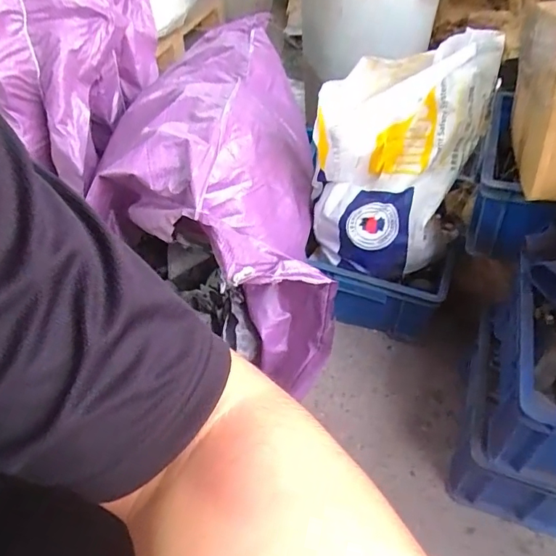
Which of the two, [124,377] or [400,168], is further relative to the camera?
[400,168]

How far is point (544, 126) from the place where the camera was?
572 mm

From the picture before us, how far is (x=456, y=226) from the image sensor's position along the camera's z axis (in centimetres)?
88.6

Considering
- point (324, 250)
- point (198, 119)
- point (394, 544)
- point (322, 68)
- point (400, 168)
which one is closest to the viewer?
point (394, 544)

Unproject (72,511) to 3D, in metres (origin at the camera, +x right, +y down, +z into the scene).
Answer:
(-0.128, 0.145, 0.293)

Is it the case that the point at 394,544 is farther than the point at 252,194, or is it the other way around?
the point at 252,194

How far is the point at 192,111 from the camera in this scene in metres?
0.698

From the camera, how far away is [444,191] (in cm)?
75.4

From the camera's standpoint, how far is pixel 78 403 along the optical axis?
18.7 centimetres

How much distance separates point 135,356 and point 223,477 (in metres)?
0.063

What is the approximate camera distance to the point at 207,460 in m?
0.204

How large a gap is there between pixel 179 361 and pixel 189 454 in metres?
0.042

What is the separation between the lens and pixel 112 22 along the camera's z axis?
0.823 m

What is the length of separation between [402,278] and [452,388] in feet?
0.685

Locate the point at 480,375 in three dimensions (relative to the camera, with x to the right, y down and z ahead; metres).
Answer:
(0.336, 0.162, 0.784)

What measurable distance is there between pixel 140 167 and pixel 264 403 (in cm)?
45.2

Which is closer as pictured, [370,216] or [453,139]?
[453,139]

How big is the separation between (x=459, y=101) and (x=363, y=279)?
324 millimetres

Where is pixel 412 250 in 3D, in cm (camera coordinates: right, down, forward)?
(23.1, -4.8, 80.8)

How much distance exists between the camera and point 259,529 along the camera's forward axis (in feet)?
0.575

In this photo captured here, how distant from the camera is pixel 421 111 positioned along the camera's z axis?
0.698 metres

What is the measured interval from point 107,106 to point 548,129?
0.948m

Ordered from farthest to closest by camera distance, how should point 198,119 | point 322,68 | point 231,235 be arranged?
point 322,68, point 198,119, point 231,235
